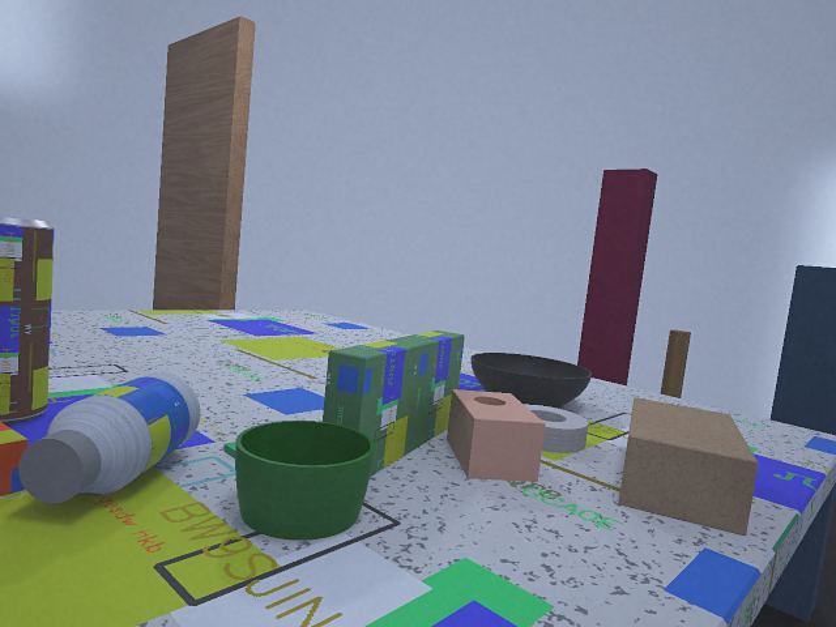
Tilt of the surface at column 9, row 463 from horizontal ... 90°
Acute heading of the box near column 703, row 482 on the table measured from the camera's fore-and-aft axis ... 22°
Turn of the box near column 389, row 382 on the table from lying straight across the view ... 65°
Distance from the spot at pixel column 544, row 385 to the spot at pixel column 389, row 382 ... 22 cm
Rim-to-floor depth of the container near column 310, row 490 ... 3 cm
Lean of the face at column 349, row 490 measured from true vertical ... 6°
